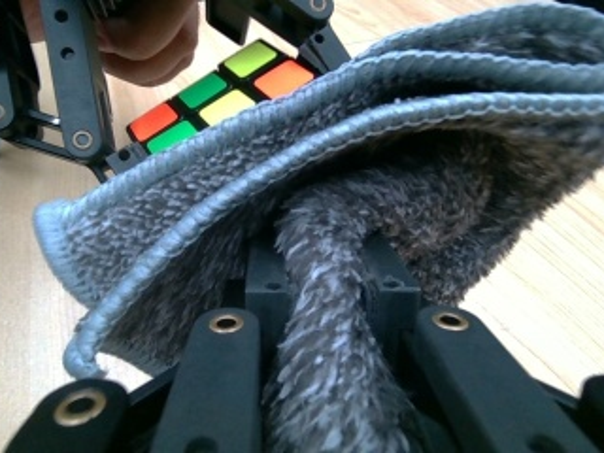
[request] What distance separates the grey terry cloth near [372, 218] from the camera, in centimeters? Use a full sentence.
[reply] The grey terry cloth near [372, 218] lies at roughly 8.5 centimeters from the camera.
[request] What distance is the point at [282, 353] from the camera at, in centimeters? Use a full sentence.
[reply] The point at [282, 353] is at a depth of 6.6 centimeters.
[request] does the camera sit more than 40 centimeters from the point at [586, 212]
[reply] no
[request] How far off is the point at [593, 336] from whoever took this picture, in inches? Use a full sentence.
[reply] The z-distance from the camera to the point at [593, 336] is 8.1 inches.
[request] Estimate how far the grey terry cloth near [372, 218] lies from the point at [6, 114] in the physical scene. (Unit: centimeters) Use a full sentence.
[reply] The real-world distance between the point at [6, 114] and the grey terry cloth near [372, 218] is approximately 9.4 centimeters.
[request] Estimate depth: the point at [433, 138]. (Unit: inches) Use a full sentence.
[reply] From where the picture was taken, the point at [433, 138] is about 3.6 inches away.
